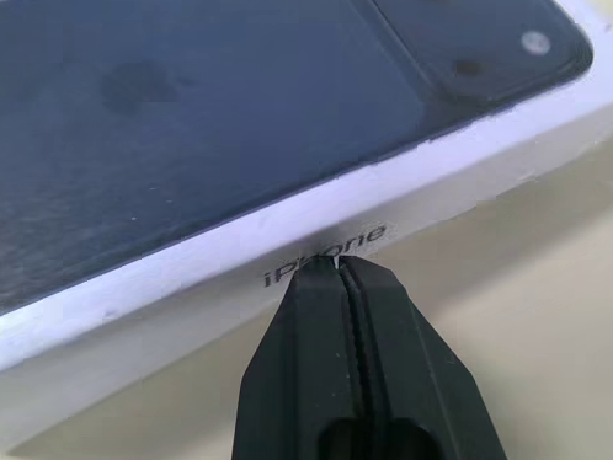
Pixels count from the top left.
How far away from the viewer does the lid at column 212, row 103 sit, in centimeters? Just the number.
9.4
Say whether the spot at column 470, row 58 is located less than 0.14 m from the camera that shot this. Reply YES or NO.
YES
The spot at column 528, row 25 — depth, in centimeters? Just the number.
11.1
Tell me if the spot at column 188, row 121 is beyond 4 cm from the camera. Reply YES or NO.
YES
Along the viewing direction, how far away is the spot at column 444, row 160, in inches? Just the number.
3.7
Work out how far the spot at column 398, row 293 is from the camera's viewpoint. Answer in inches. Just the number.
3.0
